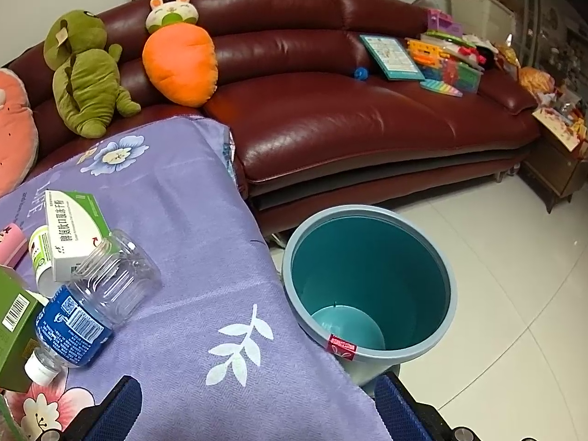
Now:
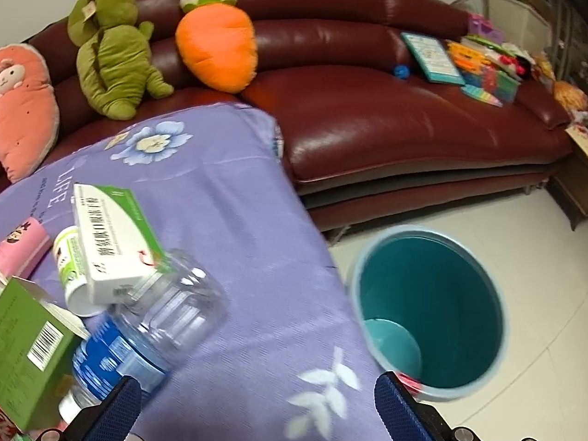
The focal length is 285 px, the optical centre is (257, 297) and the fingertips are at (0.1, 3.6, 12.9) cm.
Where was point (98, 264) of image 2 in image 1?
[59, 247]
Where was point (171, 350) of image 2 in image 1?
[110, 308]
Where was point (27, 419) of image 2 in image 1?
out of view
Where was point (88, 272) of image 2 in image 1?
[52, 255]
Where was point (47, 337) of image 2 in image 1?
[17, 306]
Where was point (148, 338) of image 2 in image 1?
[92, 299]
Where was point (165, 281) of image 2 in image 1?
[107, 254]
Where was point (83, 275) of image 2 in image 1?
[49, 260]
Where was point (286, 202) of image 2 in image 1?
[221, 194]
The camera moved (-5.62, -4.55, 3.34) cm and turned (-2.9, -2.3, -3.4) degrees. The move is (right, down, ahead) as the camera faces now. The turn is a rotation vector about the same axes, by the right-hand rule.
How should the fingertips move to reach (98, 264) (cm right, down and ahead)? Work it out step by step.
Same point in image 1: (59, 247)
Lens distortion: too large to triangulate
Depth by eye: about 19.3 cm
Right of the camera: about -12.2 cm
Down from the camera: about -2.5 cm
Offset = (right, down, depth) - fingertips = (-12.2, -2.5, 19.3) - (0.1, 3.6, 12.9) = (-12.3, -6.1, 6.4) cm
Between the fingers? no
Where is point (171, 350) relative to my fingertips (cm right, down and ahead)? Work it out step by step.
Same point in image 1: (110, 308)
Lens distortion: large, but it mostly cancels out here
With the camera's turn undone = (110, 308) rotated by (2.9, 2.3, 3.4) degrees = (124, 285)
Parallax in y = 285 - 350 = -65 px
Pixels from centre = 285 - 297 = -12 px
Depth = (focal length * move down - pixels from centre * move ahead) / parallax = (285 * (-4.55) - (-12) * 3.34) / (-65) = (-1296.75 - (-40.08)) / (-65) = -1256.67 / (-65) = 19.3 cm
Right of the camera: about -6.2 cm
Down from the camera: about 3.8 cm
Offset = (right, down, depth) - fingertips = (-6.2, 3.8, 19.3) - (0.1, 3.6, 12.9) = (-6.3, 0.2, 6.4) cm
Between the fingers? no
